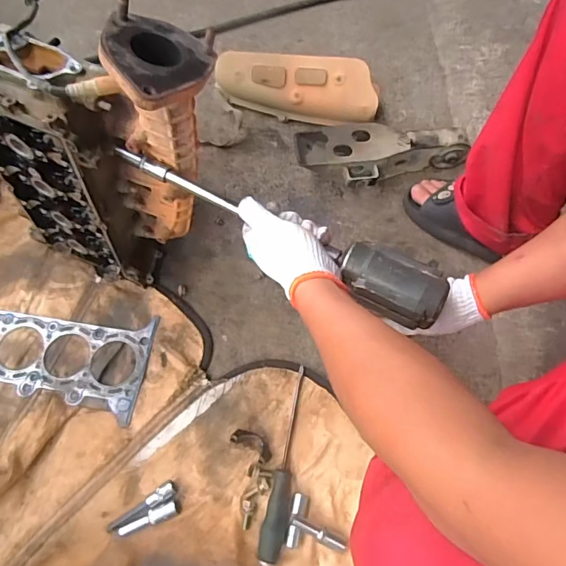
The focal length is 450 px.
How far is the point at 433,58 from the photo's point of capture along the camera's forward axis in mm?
1000

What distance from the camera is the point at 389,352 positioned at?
13.21 inches

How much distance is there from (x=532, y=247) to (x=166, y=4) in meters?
1.040

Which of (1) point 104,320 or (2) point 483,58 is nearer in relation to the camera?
(1) point 104,320

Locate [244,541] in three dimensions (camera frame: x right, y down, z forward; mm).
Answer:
(-52, 345, 621)

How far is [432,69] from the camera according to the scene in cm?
98.7

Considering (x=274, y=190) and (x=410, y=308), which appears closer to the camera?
(x=410, y=308)

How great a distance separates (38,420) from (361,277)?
51.1 centimetres

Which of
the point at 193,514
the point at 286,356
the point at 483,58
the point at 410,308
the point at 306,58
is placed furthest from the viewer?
the point at 483,58

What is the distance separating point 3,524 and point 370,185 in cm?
76.1

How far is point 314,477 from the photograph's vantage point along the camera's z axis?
0.652 m

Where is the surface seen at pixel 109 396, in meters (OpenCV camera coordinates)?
(-0.261, 0.170, 0.689)

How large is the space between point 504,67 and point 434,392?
2.921ft

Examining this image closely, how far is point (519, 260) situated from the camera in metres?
0.478

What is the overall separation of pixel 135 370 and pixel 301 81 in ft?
1.969

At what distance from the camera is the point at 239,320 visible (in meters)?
0.753

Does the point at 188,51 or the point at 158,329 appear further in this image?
the point at 158,329

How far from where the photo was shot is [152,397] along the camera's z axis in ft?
2.268

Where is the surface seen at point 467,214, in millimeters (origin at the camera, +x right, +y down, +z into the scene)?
(278, -103, 675)

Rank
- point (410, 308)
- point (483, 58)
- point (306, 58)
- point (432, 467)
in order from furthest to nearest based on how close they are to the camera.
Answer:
point (483, 58)
point (306, 58)
point (410, 308)
point (432, 467)

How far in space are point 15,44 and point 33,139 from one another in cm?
11.6

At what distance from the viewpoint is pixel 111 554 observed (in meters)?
0.607

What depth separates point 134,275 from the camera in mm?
736
